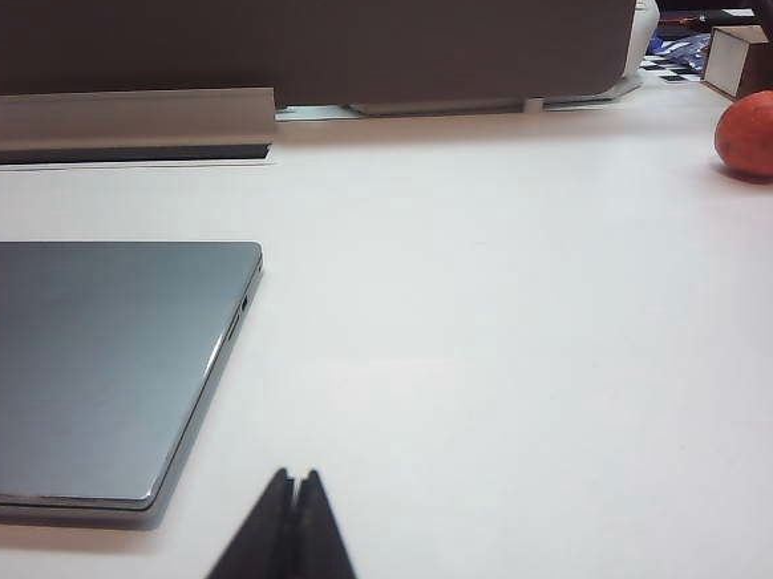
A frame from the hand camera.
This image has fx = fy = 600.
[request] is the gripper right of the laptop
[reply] Yep.
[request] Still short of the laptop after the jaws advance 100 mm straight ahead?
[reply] Yep.
